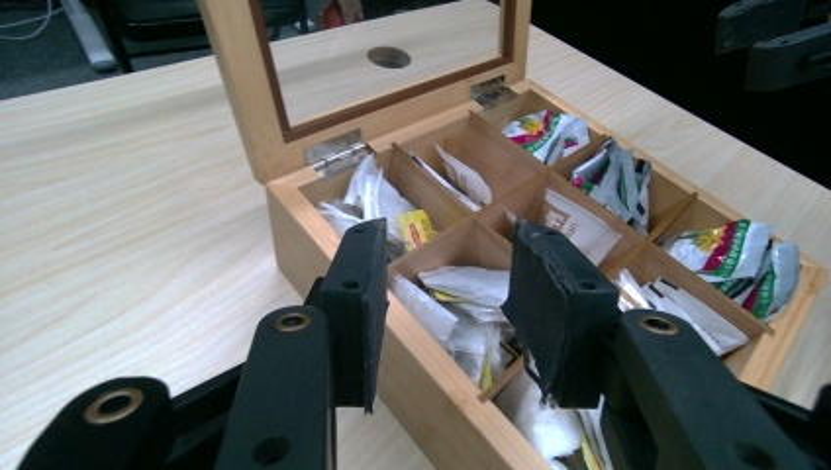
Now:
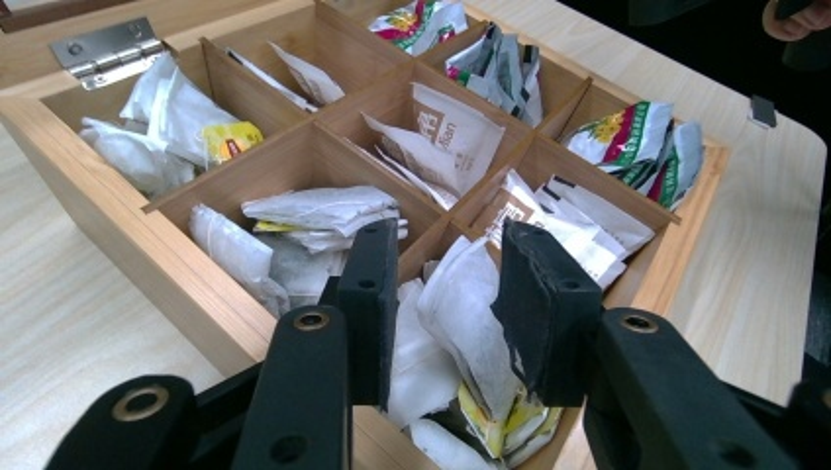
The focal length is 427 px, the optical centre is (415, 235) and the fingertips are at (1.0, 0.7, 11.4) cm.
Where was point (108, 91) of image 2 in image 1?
[334, 182]
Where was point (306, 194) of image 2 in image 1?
[468, 273]
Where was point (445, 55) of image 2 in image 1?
[572, 166]
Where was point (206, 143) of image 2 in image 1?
[399, 227]
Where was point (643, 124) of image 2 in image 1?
[743, 241]
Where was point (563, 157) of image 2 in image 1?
[668, 263]
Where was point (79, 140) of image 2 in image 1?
[324, 220]
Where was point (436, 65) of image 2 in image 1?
[565, 175]
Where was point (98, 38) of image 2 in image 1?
[331, 143]
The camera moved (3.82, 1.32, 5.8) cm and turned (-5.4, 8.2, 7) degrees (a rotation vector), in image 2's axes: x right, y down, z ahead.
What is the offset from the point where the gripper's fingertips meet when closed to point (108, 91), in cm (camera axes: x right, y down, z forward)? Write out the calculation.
In image 1: (334, 182)
Lens distortion: small
Without the rotation = (334, 182) rotated by (5.4, -8.2, -7) degrees = (258, 152)
Parallax in x = 258 − 108 = 150 px
Pixels from centre = 258 − 415 = -157 px
Depth = (focal length × move right − pixels from centre × move ahead) / parallax = (427 × 3.82 − (-157) × 5.8) / 150 = (1631.14 − (-910.6)) / 150 = 2541.74 / 150 = 16.9 cm
Right of the camera ≈ -12.3 cm
Down from the camera ≈ -5.8 cm
From the fingertips = (right, down, depth) − fingertips = (-12.3, -5.8, 16.9) − (1.0, 0.7, 11.4) = (-13.3, -6.5, 5.5) cm
Would the fingertips close on that exact spot? no
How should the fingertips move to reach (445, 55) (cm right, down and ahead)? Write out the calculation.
In image 1: (572, 166)
Lens distortion: small
Without the rotation = (572, 166) rotated by (5.4, -8.2, -7) degrees = (497, 113)
Parallax in y = 113 − 55 = 58 px
Pixels from centre = 113 − 235 = -122 px
Depth = (focal length × move down − pixels from centre × move ahead) / parallax = (427 × 1.32 − (-122) × 5.8) / 58 = (563.64 − (-707.6)) / 58 = 1271.24 / 58 = 21.9 cm
Right of the camera = (x − centre x) × depth / focal length = (445 − 415) × 21.9 / 427 = 1.5 cm
Down from the camera = (y − centre y) × depth / focal length = (55 − 235) × 21.9 / 427 = -9.2 cm
From the fingertips = (right, down, depth) − fingertips = (1.5, -9.2, 21.9) − (1.0, 0.7, 11.4) = (0.5, -9.9, 10.5) cm
Would the fingertips close on that exact spot? no
